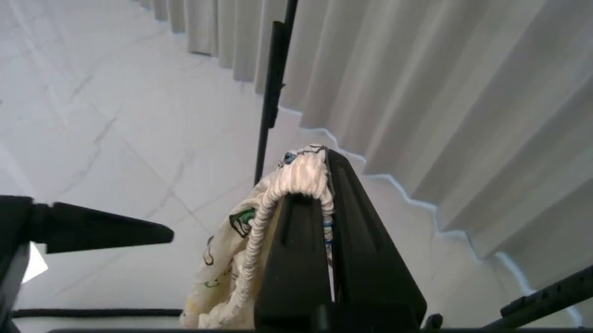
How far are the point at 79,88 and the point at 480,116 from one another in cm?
178.0

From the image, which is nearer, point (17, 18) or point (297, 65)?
point (297, 65)

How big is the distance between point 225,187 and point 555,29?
3.879ft

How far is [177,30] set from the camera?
6.563 ft

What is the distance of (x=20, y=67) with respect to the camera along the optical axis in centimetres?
147.9

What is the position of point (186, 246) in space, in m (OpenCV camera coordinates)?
(-0.370, 0.275, 1.027)

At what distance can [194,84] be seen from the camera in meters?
1.668

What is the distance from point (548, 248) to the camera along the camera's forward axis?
1.057 meters

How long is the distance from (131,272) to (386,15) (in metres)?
1.237

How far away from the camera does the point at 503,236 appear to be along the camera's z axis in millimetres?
1101

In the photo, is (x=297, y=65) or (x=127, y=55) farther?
(x=127, y=55)

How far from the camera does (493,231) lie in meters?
1.143

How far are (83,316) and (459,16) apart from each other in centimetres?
143.2

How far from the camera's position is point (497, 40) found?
2.930 feet

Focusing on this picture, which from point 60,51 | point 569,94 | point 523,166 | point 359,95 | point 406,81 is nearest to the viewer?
point 569,94

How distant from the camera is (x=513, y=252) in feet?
3.810

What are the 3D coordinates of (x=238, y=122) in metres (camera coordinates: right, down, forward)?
(-0.282, -0.228, 1.523)

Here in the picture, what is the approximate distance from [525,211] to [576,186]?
177 millimetres

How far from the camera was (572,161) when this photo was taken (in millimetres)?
884

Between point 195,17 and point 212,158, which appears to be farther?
point 195,17

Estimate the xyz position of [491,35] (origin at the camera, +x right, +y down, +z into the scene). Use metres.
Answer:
(0.607, -0.405, 0.900)

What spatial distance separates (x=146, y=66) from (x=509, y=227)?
1.929 meters

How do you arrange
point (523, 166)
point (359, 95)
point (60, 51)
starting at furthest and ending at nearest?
1. point (60, 51)
2. point (359, 95)
3. point (523, 166)
